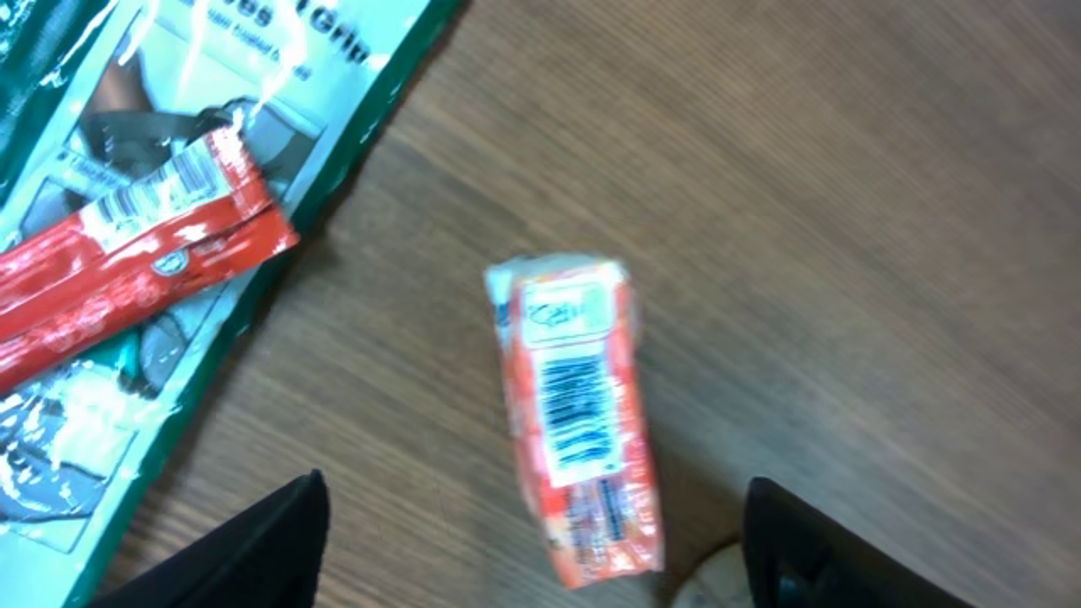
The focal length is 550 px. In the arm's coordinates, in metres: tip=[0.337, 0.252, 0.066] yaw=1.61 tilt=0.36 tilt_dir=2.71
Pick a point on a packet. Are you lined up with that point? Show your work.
Packet: pixel (558, 294)
Spot straight below the gripper: (494, 385)
Gap right in the image ~ 0.005 m
Gap up in the image ~ 0.036 m
Image right, in the arm's axes = (cos(yaw), sin(yaw)) = (cos(1.61), sin(1.61)) = (-0.039, 0.999)
Image up, in the arm's axes = (-sin(yaw), cos(yaw)) = (-0.999, -0.039)
Move = gap right * image right + gap up * image up = 0.005 * (-0.039, 0.999) + 0.036 * (-0.999, -0.039) = (-0.036, 0.004) m
New position = tip + move = (0.337, 0.252) + (-0.036, 0.004) = (0.301, 0.256) m
Distance to move = sqrt((-0.036)**2 + 0.004**2) = 0.036 m
Lined up (within 0.02 m)? 0.036 >= 0.02, so no
